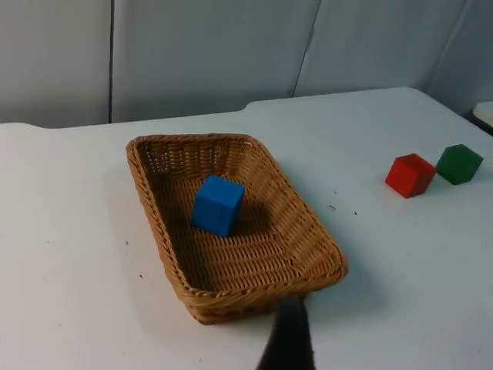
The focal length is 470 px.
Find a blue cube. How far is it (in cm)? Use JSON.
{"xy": [217, 203], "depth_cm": 56.1}
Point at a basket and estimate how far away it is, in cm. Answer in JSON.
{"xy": [232, 223], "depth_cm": 58.1}
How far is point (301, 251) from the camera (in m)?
0.57
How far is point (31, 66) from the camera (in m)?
0.71
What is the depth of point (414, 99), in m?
1.11
